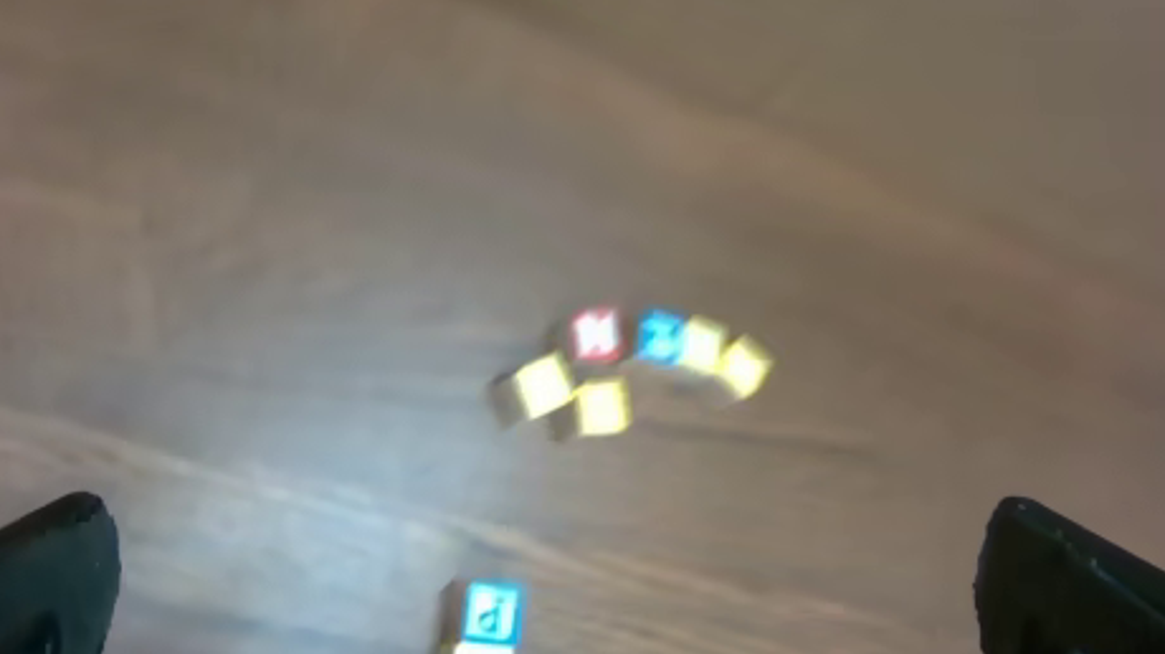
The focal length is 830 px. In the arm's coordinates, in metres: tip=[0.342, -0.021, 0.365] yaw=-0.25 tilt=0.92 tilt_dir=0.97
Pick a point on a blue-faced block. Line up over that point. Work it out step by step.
Blue-faced block: pixel (490, 612)
Going straight down, the gripper lands at: (226, 570)
Error right in the image ≈ 0.131 m
Error up in the image ≈ -0.019 m
Image right, in the arm's axes = (cos(yaw), sin(yaw)) = (cos(-0.25), sin(-0.25)) = (0.969, -0.247)
Image up, in the arm's axes = (-sin(yaw), cos(yaw)) = (0.247, 0.969)
Move = error right · image right + error up · image up = 0.131 · (0.969, -0.247) + (-0.019) · (0.247, 0.969) = (0.122, -0.051) m
New position = tip + move = (0.342, -0.021) + (0.122, -0.051) = (0.464, -0.072) m
Length of the move = √(0.122² + (-0.051)²) = 0.132 m
Lined up already (within 0.02 m)? 0.132 ≥ 0.02, so no
